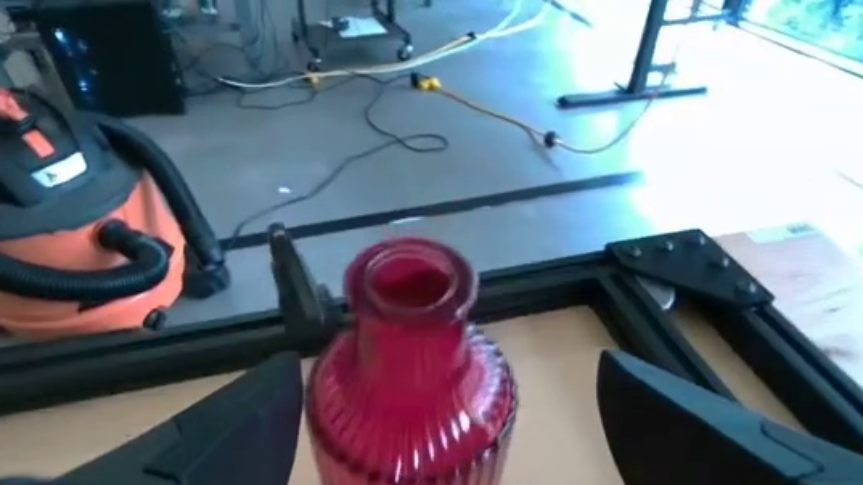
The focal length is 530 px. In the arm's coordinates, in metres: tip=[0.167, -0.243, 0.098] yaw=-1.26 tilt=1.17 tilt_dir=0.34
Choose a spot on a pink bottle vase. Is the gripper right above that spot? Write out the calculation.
Pink bottle vase: at (410, 400)
Spot straight below the gripper: (461, 440)
Error right in the picture ≈ -0.012 m
Error up in the picture ≈ 0.005 m
Picture right, in the arm's axes = (cos(yaw), sin(yaw)) = (cos(-1.26), sin(-1.26)) = (0.306, -0.952)
Picture up, in the arm's axes = (-sin(yaw), cos(yaw)) = (0.952, 0.306)
Move = error right · picture right + error up · picture up = -0.012 · (0.306, -0.952) + 0.005 · (0.952, 0.306) = (0.001, 0.013) m
New position = tip + move = (0.167, -0.243) + (0.001, 0.013) = (0.168, -0.230) m
Length of the move = √(0.001² + 0.013²) = 0.013 m
Lined up (within 0.02 m)? 0.013 < 0.02, so yes
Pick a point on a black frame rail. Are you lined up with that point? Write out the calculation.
Black frame rail: at (82, 368)
Spot straight below the gripper: (461, 440)
Error right in the picture ≈ -0.172 m
Error up in the picture ≈ 0.084 m
Picture right, in the arm's axes = (cos(yaw), sin(yaw)) = (cos(-1.26), sin(-1.26)) = (0.306, -0.952)
Picture up, in the arm's axes = (-sin(yaw), cos(yaw)) = (0.952, 0.306)
Move = error right · picture right + error up · picture up = -0.172 · (0.306, -0.952) + 0.084 · (0.952, 0.306) = (0.027, 0.189) m
New position = tip + move = (0.167, -0.243) + (0.027, 0.189) = (0.194, -0.054) m
Length of the move = √(0.027² + 0.189²) = 0.191 m
Lined up (within 0.02 m)? 0.191 ≥ 0.02, so no
